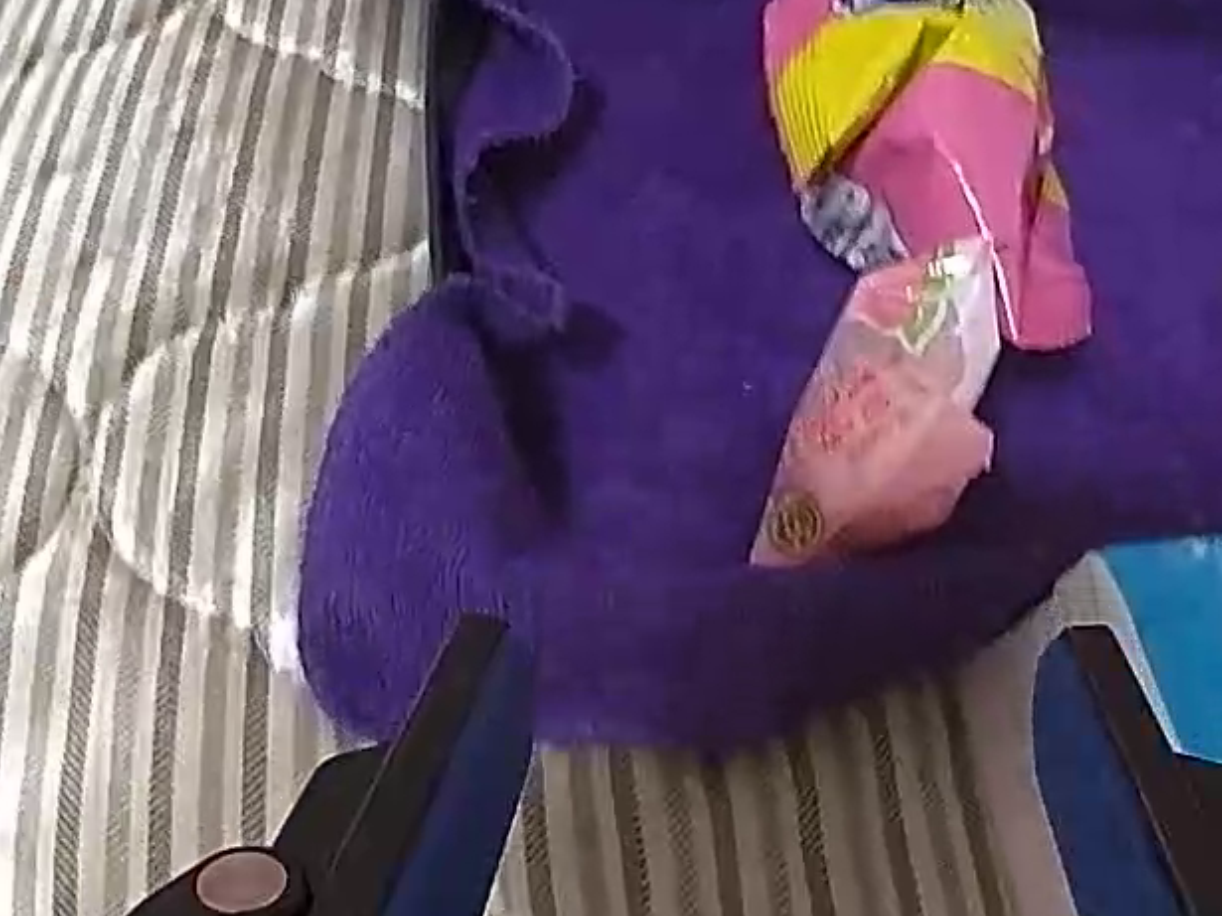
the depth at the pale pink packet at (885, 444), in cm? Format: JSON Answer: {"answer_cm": 19.9}
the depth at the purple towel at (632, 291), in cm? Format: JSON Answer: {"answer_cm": 26.1}
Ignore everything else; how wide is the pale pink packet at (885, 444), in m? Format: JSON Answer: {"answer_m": 0.034}
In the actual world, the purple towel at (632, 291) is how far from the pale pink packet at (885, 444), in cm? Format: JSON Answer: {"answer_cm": 8.4}
